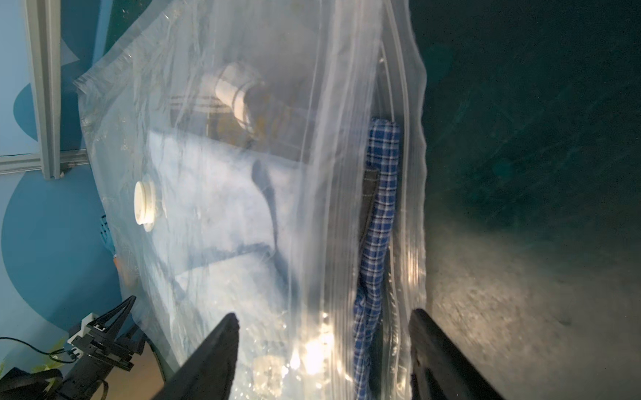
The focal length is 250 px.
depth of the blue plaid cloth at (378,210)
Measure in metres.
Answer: 0.128 metres.
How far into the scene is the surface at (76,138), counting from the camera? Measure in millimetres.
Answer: Its depth is about 600 millimetres.
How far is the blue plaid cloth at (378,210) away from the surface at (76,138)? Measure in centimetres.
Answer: They're about 81.8 centimetres apart.
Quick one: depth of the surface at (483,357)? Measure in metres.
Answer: Looks like 0.130 metres.
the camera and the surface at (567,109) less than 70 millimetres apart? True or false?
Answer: False
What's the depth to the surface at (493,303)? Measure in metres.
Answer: It's 0.122 metres away.
